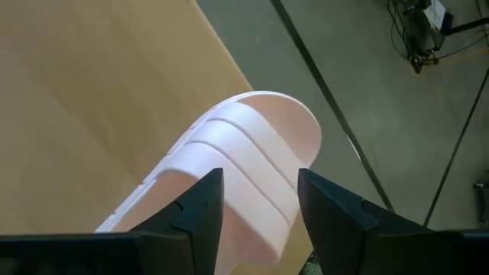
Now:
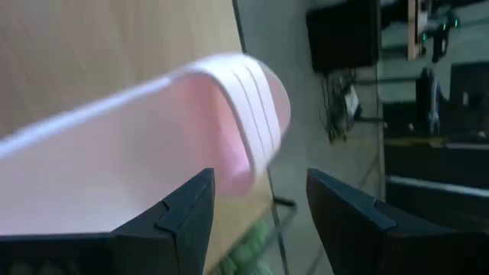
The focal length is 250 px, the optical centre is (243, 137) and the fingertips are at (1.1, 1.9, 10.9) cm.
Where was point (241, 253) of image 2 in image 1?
[306, 274]
